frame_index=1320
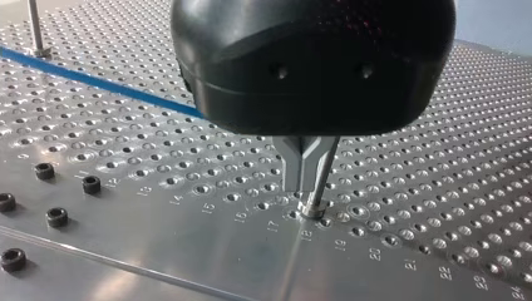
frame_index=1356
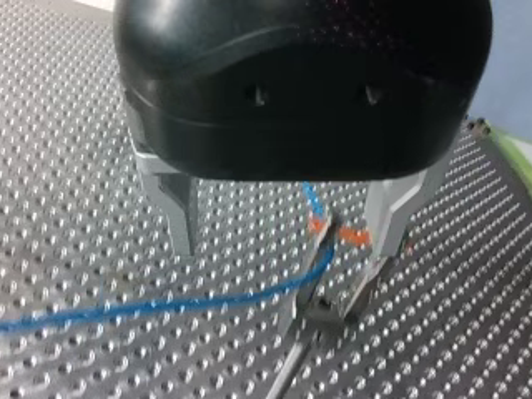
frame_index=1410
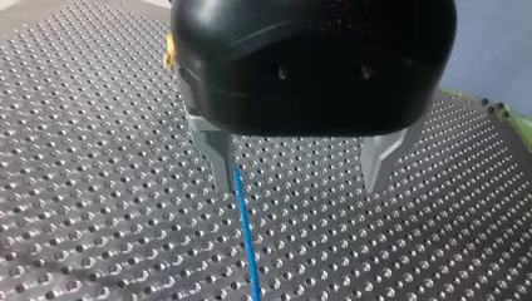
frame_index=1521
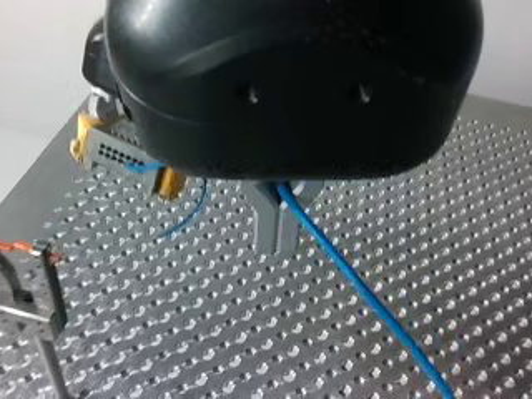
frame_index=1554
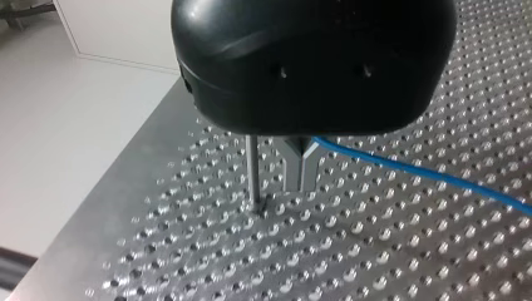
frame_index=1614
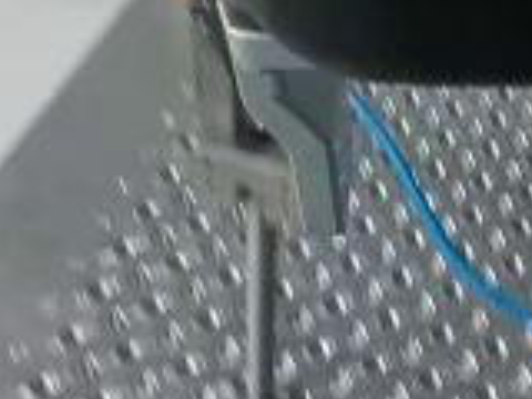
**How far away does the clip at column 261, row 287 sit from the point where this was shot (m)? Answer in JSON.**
{"estimate_m": 0.288}

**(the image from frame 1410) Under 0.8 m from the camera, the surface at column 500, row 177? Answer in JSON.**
{"estimate": true}

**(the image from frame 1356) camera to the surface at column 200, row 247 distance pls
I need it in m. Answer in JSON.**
{"estimate_m": 0.408}

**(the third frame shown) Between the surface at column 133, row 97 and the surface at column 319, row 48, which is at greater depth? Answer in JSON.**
{"estimate": "surface at column 133, row 97"}

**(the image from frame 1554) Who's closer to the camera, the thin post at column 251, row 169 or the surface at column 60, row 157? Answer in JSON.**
{"estimate": "thin post at column 251, row 169"}

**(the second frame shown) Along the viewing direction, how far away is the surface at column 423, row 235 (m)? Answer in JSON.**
{"estimate_m": 0.527}

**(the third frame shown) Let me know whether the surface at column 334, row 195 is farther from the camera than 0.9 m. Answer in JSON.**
{"estimate": false}

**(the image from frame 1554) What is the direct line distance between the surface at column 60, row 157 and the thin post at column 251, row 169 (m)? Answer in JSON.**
{"estimate_m": 1.207}

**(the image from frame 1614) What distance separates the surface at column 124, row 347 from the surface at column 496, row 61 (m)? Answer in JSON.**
{"estimate_m": 0.286}

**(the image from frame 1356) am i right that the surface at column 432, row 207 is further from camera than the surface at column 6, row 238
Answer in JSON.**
{"estimate": true}

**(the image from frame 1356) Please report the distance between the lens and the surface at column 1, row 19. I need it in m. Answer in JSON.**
{"estimate_m": 0.624}

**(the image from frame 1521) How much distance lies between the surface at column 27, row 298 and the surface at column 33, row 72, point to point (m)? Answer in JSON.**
{"estimate_m": 1.276}

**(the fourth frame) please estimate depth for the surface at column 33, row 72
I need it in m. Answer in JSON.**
{"estimate_m": 1.341}

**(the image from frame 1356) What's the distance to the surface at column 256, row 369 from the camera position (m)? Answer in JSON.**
{"estimate_m": 0.332}

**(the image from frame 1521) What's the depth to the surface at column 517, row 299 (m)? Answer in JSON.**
{"estimate_m": 0.443}

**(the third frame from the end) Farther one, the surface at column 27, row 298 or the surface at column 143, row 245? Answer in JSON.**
{"estimate": "surface at column 143, row 245"}

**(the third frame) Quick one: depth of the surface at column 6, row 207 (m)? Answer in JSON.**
{"estimate_m": 0.301}

